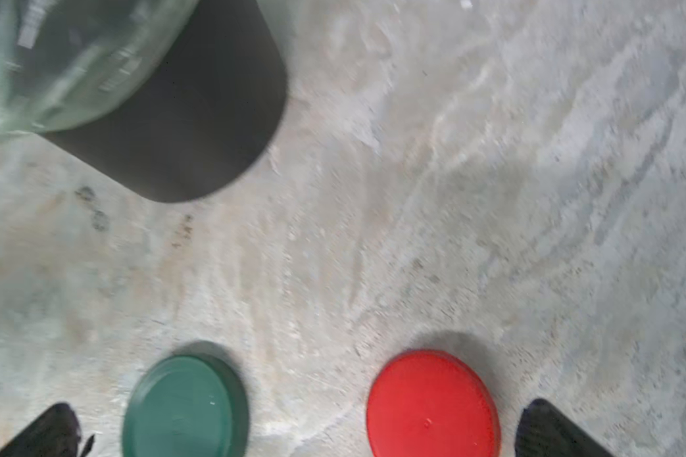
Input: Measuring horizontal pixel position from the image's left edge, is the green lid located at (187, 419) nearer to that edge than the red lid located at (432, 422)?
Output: yes
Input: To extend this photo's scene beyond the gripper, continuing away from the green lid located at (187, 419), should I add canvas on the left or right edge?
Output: right
